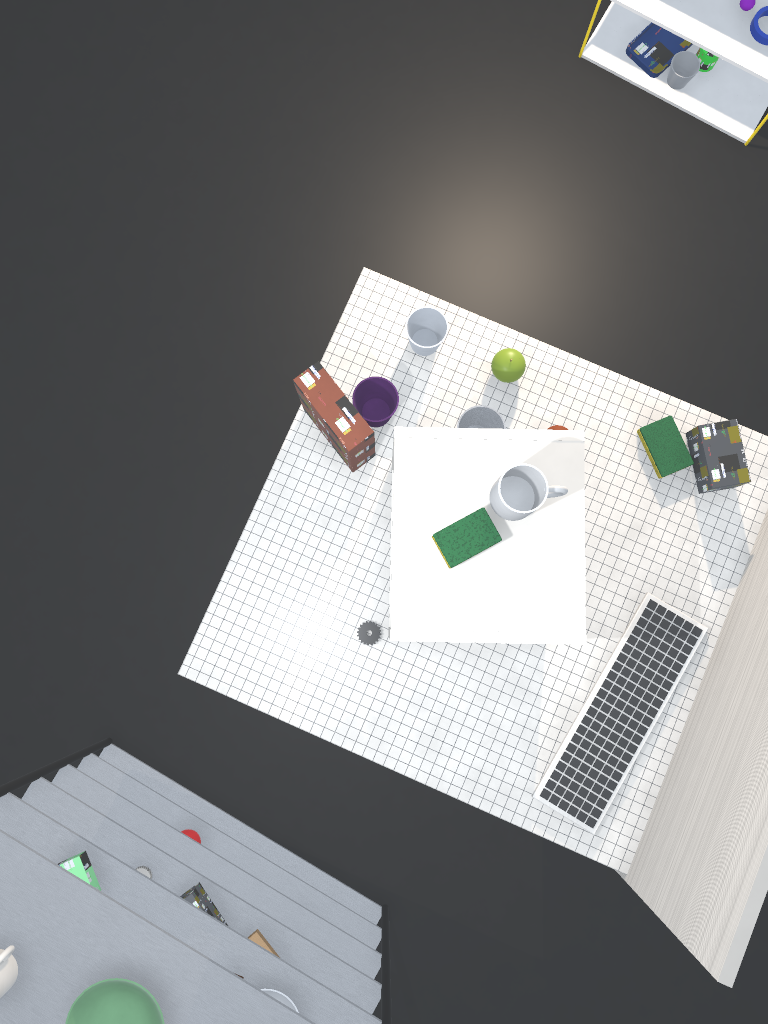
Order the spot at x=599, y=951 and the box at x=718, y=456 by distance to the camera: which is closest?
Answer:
Should be the box at x=718, y=456.
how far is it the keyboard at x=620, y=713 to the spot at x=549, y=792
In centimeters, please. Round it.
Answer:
I get 19 cm.
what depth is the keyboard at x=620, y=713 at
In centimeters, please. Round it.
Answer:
157 cm, roughly.
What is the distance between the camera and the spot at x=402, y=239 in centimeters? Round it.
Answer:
Estimated at 254 cm.
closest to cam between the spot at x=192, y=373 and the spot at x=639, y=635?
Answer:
Looks like the spot at x=639, y=635.
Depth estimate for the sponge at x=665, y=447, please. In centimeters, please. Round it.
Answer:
Its depth is about 163 cm.
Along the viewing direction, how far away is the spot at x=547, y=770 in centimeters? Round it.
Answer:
It's roughly 157 cm from the lens.
